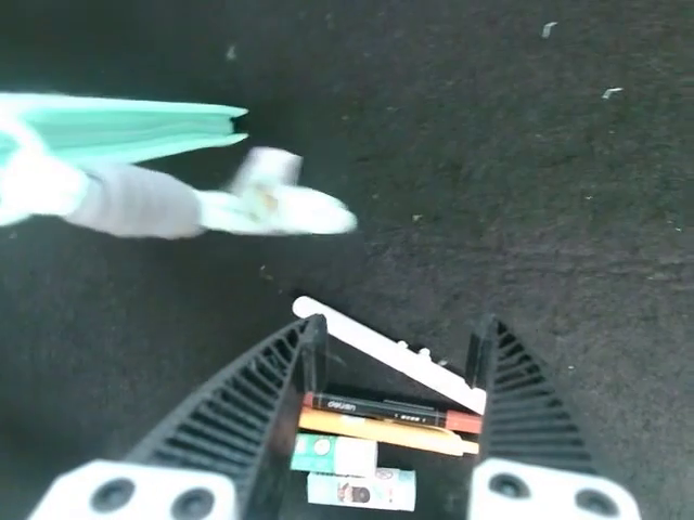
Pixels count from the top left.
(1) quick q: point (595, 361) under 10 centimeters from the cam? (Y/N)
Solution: N
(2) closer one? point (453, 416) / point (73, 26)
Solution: point (453, 416)
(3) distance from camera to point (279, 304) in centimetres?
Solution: 29.2 centimeters
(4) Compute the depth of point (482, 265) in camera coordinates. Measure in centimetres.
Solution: 27.2 centimeters
